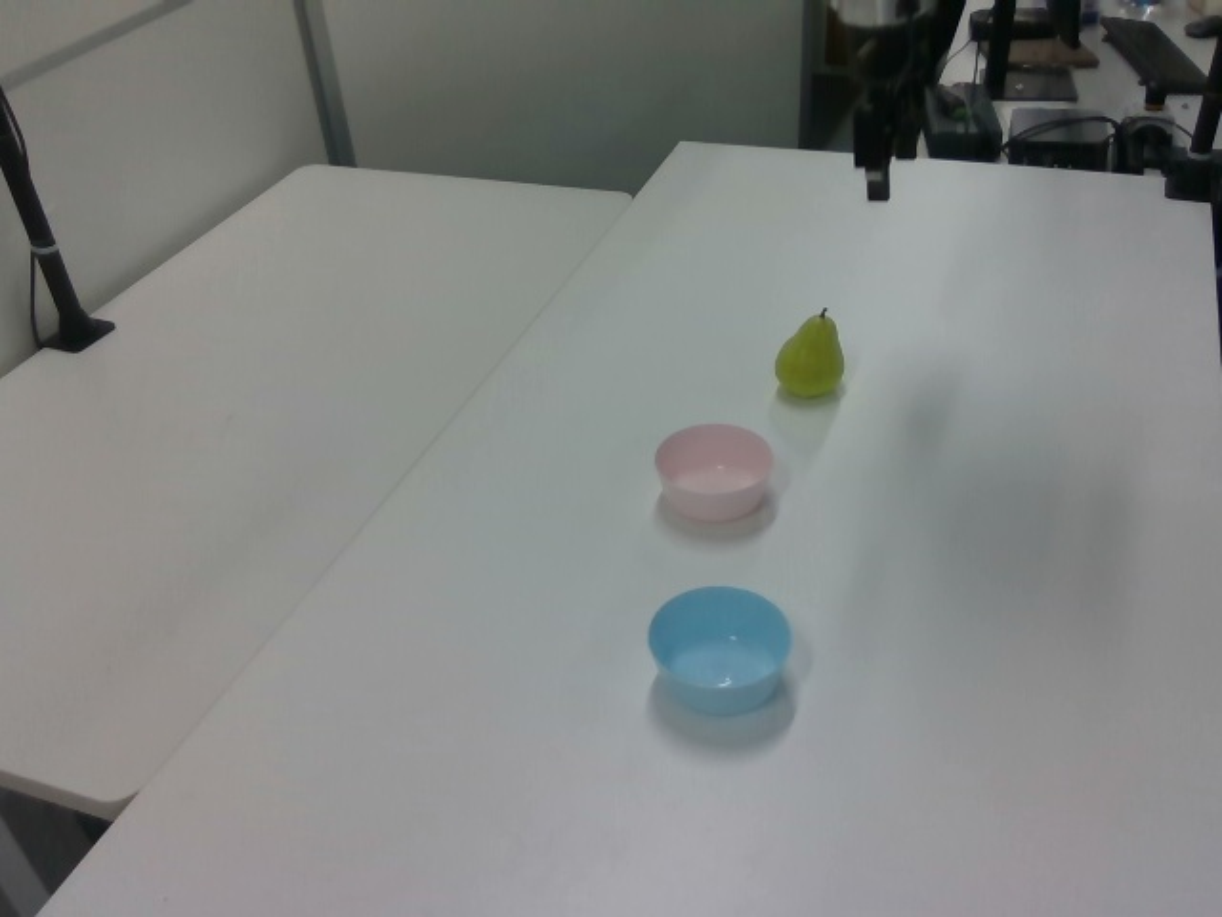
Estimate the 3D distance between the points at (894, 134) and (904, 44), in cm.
8.4
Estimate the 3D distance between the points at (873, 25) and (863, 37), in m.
0.024
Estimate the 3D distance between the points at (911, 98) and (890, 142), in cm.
5.7
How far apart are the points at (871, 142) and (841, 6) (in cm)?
12.5
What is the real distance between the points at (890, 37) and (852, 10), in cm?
4.3
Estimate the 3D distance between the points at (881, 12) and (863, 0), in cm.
1.9
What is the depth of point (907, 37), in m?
1.066
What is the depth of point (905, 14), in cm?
104.6
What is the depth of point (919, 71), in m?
1.092
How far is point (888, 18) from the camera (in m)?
1.047
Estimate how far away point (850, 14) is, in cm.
106.1
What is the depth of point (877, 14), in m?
1.047
